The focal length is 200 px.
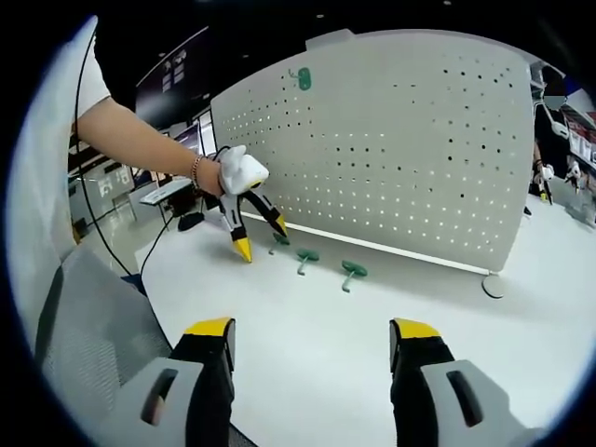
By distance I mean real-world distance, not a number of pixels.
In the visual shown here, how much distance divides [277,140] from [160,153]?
0.235m

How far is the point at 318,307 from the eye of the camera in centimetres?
25.2

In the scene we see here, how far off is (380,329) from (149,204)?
83.9 cm

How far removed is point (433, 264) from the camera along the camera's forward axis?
0.290 meters

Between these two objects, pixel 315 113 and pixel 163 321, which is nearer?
pixel 163 321

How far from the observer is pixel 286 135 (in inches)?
14.05

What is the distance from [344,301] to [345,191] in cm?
18.7

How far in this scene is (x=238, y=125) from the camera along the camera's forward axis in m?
0.418

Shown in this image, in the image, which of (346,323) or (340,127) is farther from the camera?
(340,127)

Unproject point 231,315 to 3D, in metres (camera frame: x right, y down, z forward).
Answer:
(-0.111, 0.124, 0.248)

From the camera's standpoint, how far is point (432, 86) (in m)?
0.174

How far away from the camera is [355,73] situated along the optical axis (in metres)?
0.226

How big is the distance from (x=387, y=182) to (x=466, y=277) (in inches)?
8.28

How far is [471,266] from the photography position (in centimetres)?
24.8

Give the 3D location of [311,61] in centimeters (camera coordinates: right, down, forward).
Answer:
(0.4, -28.8, 24.9)

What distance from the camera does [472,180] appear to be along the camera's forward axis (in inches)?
7.92

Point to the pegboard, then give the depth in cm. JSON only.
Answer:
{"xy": [411, 149], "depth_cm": 24.1}
